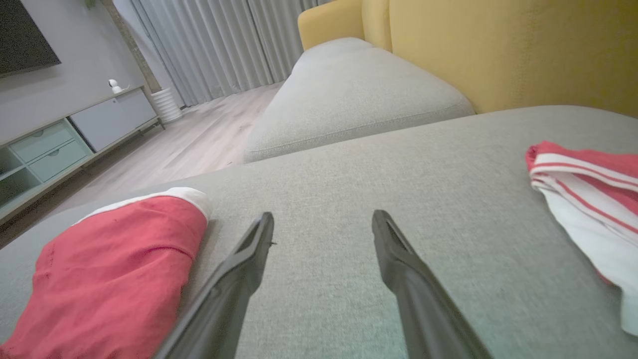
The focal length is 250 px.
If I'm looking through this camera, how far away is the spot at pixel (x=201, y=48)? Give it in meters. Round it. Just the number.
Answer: 3.20
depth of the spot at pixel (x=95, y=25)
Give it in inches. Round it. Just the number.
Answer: 92
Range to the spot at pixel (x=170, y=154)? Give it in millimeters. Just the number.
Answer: 1888
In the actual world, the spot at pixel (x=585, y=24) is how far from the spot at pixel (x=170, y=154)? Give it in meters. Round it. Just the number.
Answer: 2.20
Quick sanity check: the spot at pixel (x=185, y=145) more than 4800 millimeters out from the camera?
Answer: no
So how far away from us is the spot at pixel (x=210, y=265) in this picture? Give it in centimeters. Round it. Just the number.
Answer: 22
